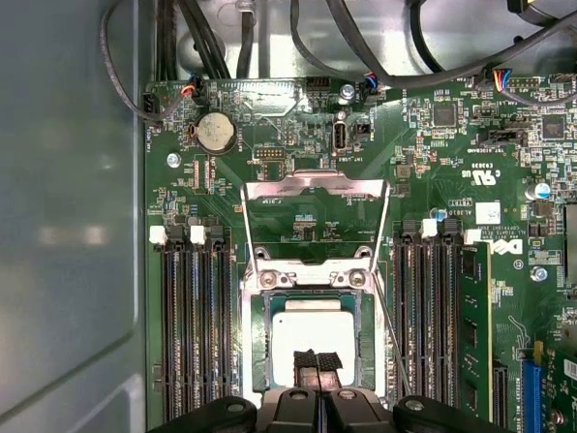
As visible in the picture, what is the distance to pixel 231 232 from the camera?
207 millimetres

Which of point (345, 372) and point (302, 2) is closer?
point (345, 372)

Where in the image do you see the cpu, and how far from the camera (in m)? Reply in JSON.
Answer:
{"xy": [312, 327], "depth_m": 0.196}

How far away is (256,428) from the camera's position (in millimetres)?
98

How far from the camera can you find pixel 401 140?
205mm

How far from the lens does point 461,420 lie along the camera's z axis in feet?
0.312

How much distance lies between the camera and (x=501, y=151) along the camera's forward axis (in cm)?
20.3

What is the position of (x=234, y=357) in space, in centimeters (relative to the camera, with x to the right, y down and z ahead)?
(-2.9, 7.6, 20.4)

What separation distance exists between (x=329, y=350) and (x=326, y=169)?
0.308 feet

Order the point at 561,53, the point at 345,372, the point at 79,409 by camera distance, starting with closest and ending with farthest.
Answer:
the point at 79,409
the point at 345,372
the point at 561,53

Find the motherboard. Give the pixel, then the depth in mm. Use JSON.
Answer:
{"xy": [447, 174], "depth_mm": 204}

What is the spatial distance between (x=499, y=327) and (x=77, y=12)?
248 mm

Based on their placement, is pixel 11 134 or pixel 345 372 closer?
pixel 11 134

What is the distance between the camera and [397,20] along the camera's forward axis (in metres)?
0.219

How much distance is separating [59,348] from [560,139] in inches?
9.98

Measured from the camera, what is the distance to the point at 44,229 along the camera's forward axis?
0.131m

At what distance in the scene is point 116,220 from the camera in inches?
7.25

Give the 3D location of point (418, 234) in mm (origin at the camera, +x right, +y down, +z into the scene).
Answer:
(67, 9, 196)

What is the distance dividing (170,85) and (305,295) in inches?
5.32
